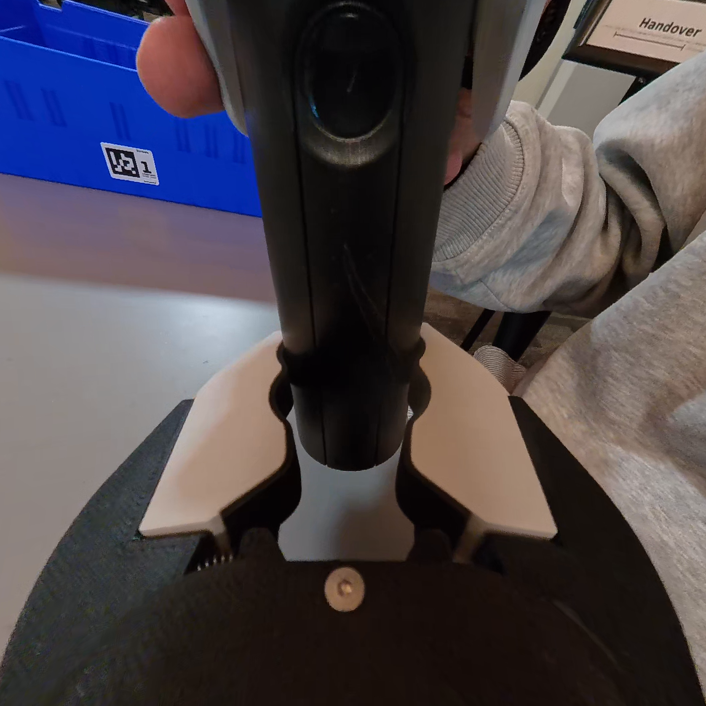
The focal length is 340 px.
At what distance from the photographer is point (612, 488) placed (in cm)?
19.3

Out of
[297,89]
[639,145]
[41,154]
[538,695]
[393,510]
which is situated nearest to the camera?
[538,695]

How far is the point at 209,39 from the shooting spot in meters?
0.070

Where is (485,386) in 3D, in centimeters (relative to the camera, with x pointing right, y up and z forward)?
(3.8, -1.0, 9.6)

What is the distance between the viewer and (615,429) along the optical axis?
20.6cm

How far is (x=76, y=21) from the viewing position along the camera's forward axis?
37.1 cm

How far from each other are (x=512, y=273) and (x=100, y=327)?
29.7cm

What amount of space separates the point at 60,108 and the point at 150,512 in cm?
35.4

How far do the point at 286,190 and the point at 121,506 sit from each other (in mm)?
71

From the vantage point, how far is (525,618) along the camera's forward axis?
0.046 metres

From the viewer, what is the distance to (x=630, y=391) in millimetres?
202

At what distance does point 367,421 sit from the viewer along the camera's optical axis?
0.115 metres

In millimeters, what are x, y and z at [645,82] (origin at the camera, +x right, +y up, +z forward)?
(456, 421, 539)

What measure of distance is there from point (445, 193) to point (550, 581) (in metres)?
0.208

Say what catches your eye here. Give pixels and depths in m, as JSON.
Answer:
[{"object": "blue bin", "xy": [34, 98], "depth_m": 0.260}, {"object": "framed sign", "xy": [668, 6], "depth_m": 0.506}, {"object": "grey table", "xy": [56, 347], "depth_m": 0.199}, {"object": "grey sleeve", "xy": [537, 225], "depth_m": 0.238}]

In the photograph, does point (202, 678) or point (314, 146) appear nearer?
point (202, 678)

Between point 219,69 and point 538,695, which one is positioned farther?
point 219,69

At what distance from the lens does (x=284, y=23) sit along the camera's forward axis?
0.183ft
